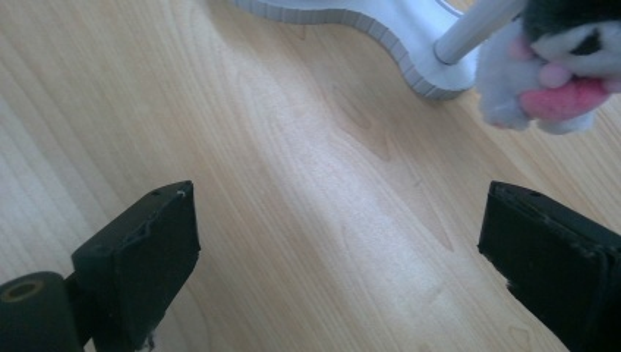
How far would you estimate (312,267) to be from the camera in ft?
0.649

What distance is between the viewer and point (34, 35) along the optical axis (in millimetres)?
193

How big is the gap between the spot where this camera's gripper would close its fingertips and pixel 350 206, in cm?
9.5

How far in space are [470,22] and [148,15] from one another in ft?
0.649

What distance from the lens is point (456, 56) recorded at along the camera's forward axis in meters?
0.202

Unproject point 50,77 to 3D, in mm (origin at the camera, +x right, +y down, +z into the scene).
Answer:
(-157, -61, 192)

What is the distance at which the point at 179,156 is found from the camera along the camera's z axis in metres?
0.195

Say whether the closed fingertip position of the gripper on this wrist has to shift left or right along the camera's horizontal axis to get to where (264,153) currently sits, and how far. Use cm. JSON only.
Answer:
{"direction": "left", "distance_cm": 3.7}

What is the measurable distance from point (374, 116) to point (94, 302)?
18.6 centimetres

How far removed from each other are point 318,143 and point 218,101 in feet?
0.225

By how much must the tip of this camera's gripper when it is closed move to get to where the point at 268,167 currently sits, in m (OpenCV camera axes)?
(-0.035, -0.014, 0.089)

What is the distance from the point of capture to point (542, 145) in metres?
0.226

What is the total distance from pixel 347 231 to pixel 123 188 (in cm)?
13.9

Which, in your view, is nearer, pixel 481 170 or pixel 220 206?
pixel 220 206

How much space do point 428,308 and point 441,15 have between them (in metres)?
0.196

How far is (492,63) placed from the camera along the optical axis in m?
0.143

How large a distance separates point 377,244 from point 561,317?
0.450 feet

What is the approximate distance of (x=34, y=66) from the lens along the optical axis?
0.191 meters

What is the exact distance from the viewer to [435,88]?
208 mm

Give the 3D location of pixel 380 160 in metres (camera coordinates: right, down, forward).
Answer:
(0.047, -0.011, 0.210)

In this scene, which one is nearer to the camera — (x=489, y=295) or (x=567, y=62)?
(x=567, y=62)

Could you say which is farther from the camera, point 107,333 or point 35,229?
point 35,229

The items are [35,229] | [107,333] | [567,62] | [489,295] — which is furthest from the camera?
[489,295]

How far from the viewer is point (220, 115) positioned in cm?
20.1

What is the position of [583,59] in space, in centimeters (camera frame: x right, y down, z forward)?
(9.8, -4.2, 11.3)

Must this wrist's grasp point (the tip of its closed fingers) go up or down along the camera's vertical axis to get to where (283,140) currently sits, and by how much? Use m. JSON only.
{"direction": "up", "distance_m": 0.032}

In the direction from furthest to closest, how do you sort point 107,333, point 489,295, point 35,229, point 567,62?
1. point 489,295
2. point 35,229
3. point 567,62
4. point 107,333
